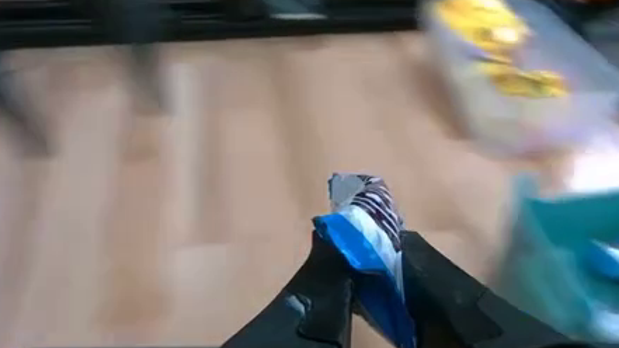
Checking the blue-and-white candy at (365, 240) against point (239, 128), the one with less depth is the blue-and-white candy at (365, 240).
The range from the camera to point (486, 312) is seven centimetres.
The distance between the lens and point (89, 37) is forty-nine centimetres.
